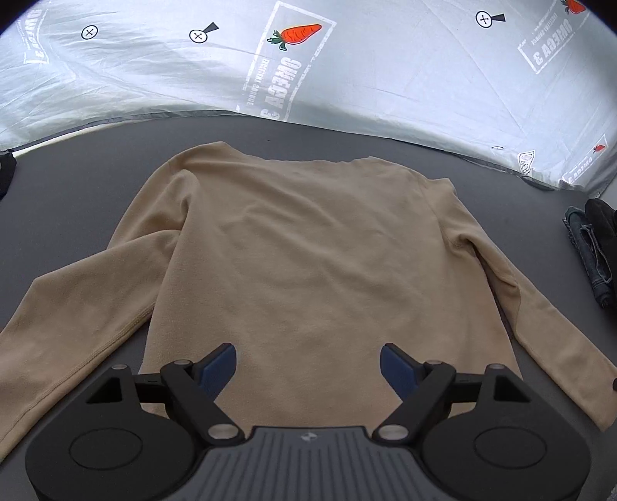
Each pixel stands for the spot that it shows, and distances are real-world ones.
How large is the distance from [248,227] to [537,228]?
532 millimetres

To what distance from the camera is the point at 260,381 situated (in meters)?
0.196

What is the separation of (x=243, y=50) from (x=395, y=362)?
16.86 inches

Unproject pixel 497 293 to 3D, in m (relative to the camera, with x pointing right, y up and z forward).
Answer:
(0.225, -0.013, 0.290)

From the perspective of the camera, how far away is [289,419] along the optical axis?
18.5 cm

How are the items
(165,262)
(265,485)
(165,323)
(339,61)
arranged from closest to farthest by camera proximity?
(265,485) < (165,323) < (165,262) < (339,61)

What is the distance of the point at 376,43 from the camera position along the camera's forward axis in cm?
28.8

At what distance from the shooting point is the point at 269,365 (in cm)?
20.4

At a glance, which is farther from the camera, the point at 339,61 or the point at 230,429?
the point at 339,61

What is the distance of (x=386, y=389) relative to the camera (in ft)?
0.687

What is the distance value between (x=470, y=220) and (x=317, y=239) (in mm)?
231

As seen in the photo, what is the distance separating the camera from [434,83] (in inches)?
13.50

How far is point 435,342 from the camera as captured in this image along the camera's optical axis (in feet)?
0.782

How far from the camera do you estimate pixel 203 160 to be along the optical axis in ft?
1.014

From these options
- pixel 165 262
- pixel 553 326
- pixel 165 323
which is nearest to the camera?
pixel 165 323

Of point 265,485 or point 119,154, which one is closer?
point 265,485

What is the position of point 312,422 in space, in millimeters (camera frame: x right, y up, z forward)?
(4, -99, 187)

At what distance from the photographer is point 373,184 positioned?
355mm

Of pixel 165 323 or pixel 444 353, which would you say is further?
pixel 444 353

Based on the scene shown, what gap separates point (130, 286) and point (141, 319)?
0.032 metres

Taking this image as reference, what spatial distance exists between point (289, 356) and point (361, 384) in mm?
60

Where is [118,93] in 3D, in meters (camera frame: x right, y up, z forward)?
(-0.316, 0.314, 0.325)

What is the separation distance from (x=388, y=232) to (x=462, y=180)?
0.264 meters
